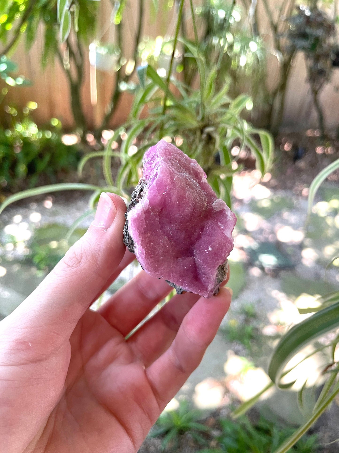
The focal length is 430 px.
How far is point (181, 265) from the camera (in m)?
0.17
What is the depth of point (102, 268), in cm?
16.8
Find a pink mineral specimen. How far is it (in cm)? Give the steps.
Pixel: (179, 223)
Edges: (155, 145), (203, 296)
Size in the image = √((203 - 155)² + (296 - 145)²) = 158 px
Actual size ≈ 6.0 cm
Distance = focal length · actual size / size in the image = 430 · 6.0 / 158 = 16.3 cm
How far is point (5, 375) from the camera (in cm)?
15.5
